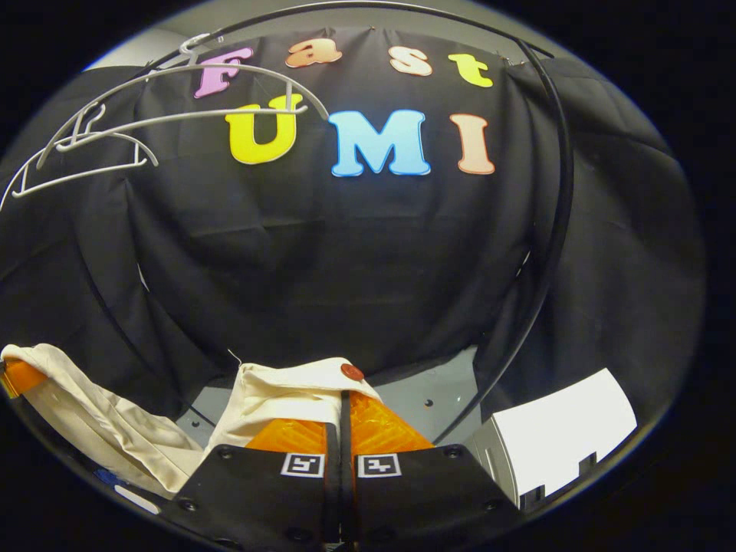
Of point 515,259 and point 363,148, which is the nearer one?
point 363,148

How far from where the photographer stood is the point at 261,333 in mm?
922

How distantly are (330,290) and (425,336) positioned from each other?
1.815 ft

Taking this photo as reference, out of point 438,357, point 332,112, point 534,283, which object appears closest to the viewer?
point 332,112

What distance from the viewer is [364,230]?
839 millimetres

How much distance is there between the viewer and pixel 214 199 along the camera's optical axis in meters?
0.685

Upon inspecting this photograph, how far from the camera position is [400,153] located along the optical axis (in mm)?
743

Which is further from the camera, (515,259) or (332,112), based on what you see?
(515,259)

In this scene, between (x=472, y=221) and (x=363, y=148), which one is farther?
(x=472, y=221)

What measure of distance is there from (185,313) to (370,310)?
779 millimetres

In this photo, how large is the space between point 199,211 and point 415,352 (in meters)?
1.188

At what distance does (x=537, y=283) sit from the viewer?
85.0 cm

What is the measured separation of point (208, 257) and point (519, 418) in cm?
110.6

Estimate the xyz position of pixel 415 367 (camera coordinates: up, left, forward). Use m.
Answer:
(-0.579, -0.277, 1.272)

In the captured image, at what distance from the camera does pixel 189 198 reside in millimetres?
656

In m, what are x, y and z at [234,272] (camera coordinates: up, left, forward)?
(0.017, 0.488, 0.805)

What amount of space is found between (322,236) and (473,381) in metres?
1.140

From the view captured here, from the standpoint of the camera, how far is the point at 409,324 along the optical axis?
1.054 metres

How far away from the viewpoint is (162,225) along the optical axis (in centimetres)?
66.2

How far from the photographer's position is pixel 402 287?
95.9 cm

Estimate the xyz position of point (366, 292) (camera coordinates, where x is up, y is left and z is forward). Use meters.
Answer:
(-0.072, 0.004, 0.942)

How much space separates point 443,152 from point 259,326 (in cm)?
105.2

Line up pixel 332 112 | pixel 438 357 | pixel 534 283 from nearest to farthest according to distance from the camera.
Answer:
1. pixel 332 112
2. pixel 534 283
3. pixel 438 357
